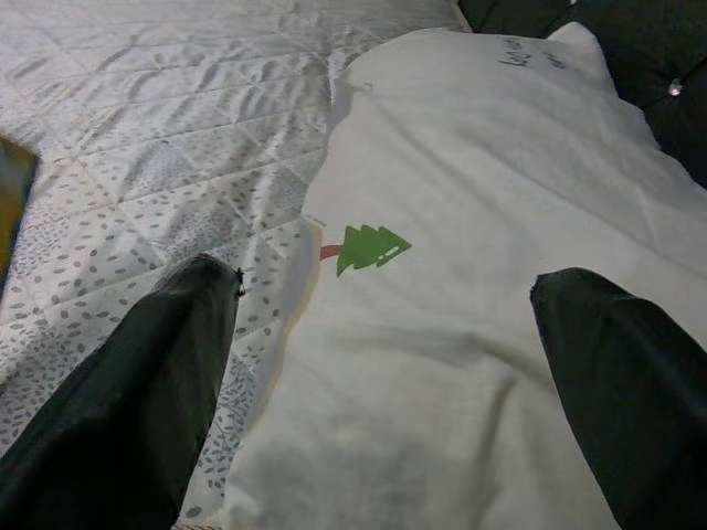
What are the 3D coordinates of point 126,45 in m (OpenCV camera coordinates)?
(-0.377, -0.351, 0.729)

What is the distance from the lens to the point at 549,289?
0.096 meters

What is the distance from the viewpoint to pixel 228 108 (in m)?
0.632

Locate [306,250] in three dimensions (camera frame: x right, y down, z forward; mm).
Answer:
(-36, -7, 319)

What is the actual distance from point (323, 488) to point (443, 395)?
0.270 ft

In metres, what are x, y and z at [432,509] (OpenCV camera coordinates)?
(0.036, 0.119, 0.215)

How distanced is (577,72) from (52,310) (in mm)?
517

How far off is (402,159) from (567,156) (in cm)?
10.7

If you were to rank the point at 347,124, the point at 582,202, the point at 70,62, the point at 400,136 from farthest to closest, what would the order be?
1. the point at 70,62
2. the point at 347,124
3. the point at 400,136
4. the point at 582,202

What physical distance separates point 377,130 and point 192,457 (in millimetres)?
304

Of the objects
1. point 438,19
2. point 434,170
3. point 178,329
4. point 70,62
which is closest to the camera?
point 178,329

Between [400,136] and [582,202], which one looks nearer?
[582,202]

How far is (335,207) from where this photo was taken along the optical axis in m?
0.320

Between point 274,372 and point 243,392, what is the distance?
84mm

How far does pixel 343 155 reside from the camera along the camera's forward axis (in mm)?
360

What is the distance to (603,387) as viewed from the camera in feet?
0.253

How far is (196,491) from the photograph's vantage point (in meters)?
0.279

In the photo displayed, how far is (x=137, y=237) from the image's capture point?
0.419m

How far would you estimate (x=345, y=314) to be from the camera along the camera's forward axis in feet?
0.812

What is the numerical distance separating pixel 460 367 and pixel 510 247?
2.84 inches

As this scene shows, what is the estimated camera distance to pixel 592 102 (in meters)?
0.362

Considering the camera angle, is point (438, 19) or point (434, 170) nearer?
point (434, 170)

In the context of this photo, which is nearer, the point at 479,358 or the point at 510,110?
the point at 479,358
